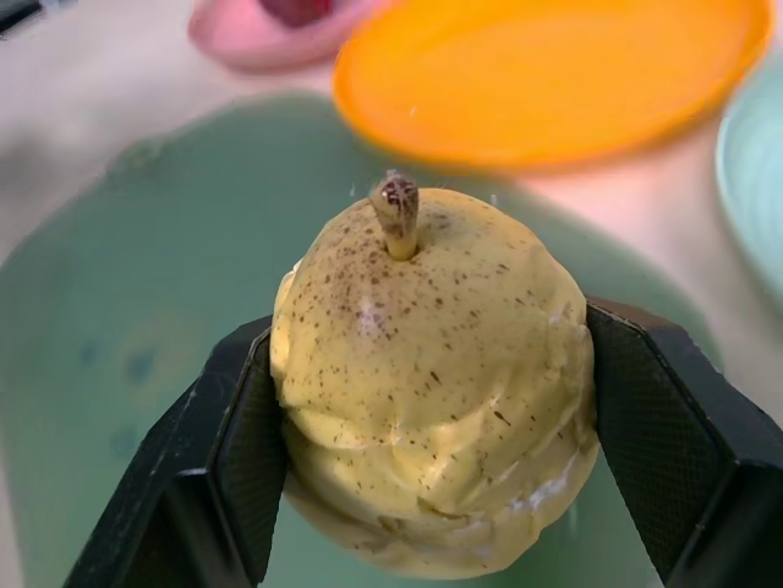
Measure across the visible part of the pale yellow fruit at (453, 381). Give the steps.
True span ≈ 5.1 cm
Edges: (280, 402), (593, 365)
Span in pixels = √((593 − 280)² + (402 − 365)²) = 315 px
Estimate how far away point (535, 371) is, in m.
0.070
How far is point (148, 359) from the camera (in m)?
0.200
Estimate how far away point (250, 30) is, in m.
0.374
